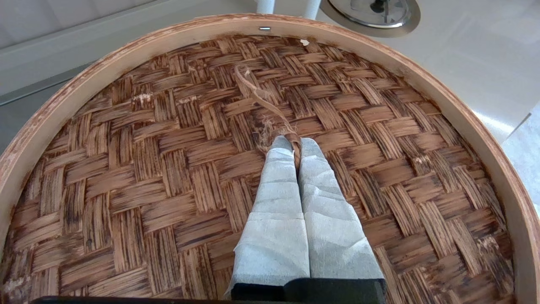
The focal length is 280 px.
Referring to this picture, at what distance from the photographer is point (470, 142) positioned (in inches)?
6.56

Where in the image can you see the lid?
(374, 12)

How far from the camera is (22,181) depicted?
0.444 ft

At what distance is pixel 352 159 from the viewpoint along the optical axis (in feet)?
0.514

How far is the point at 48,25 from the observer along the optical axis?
47.6 centimetres

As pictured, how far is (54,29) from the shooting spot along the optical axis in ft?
1.598

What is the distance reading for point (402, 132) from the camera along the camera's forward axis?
16.7 centimetres

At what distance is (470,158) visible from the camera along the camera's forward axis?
0.536 feet
